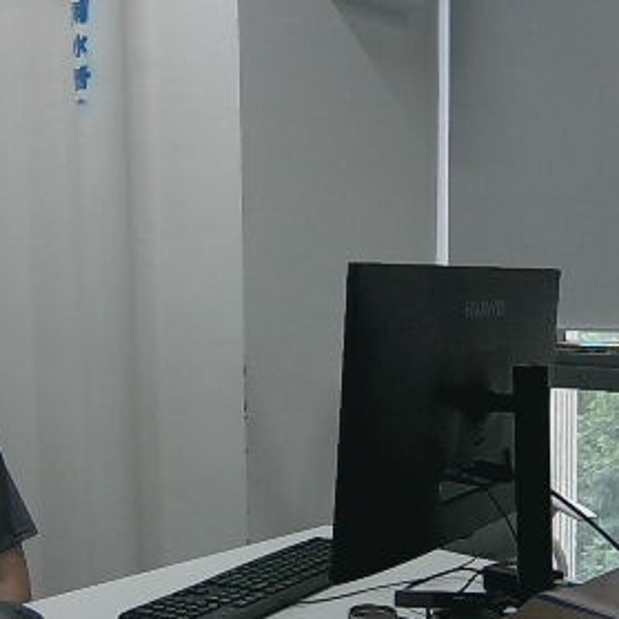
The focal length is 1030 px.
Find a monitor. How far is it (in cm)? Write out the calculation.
Position in the image: (444, 433)
Opposite edges: (442, 543), (453, 266)
Size in the image = sqrt((453 - 442)^2 + (543 - 266)^2) = 277 px
Physical size ≈ 31.2 cm
Depth = focal length * physical size / size in the image = 1030 * 31.2 / 277 = 116.0 cm
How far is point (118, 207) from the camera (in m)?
2.518
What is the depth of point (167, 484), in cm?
253.6
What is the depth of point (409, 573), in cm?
144.0
